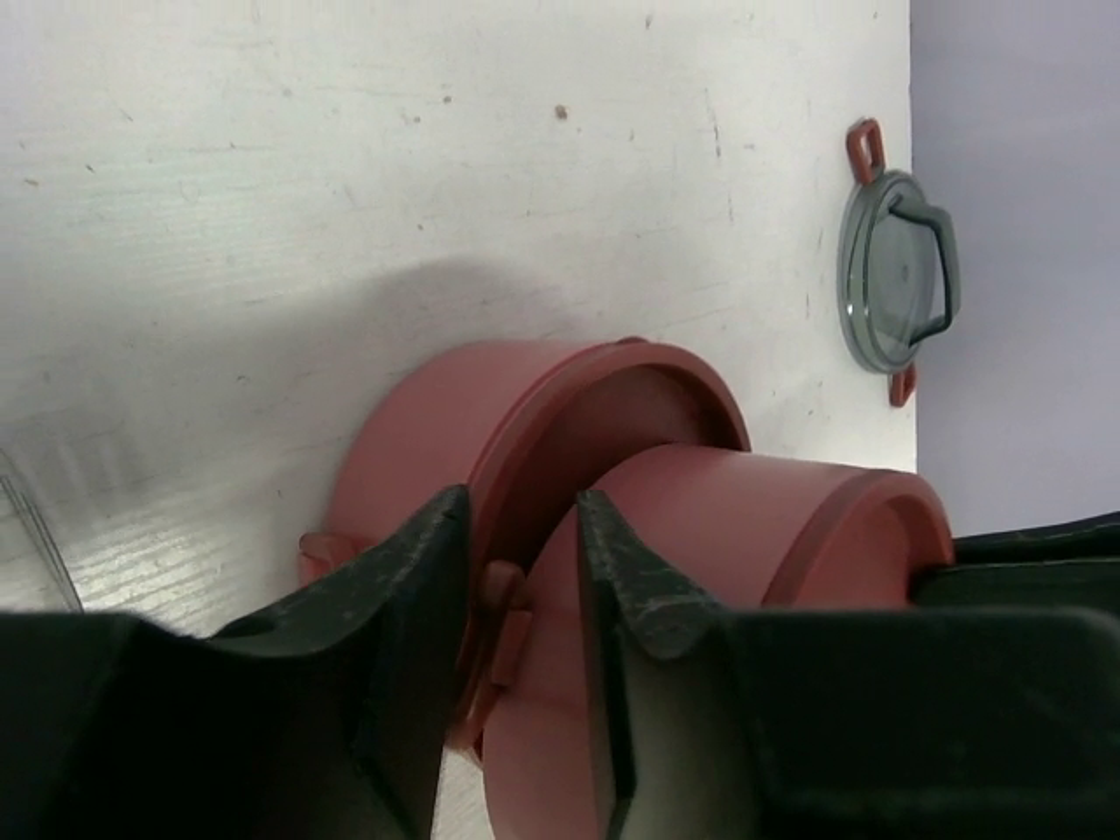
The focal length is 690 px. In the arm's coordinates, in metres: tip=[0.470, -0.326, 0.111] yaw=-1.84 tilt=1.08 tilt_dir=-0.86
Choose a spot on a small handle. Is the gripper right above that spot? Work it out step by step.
Small handle: pixel (865, 139)
Where the gripper would land: (318, 465)
Gap right in the image ≈ 0.388 m
Gap up in the image ≈ 0.192 m
Image right, in the arm's axes = (cos(yaw), sin(yaw)) = (cos(-1.84), sin(-1.84)) = (-0.266, -0.964)
Image up, in the arm's axes = (-sin(yaw), cos(yaw)) = (0.964, -0.266)
Move = gap right · image right + gap up · image up = 0.388 · (-0.266, -0.964) + 0.192 · (0.964, -0.266) = (0.082, -0.425) m
New position = tip + move = (0.470, -0.326) + (0.082, -0.425) = (0.552, -0.751) m
Distance to move = √(0.082² + (-0.425)²) = 0.433 m
Lined up (within 0.02 m)? 0.433 ≥ 0.02, so no
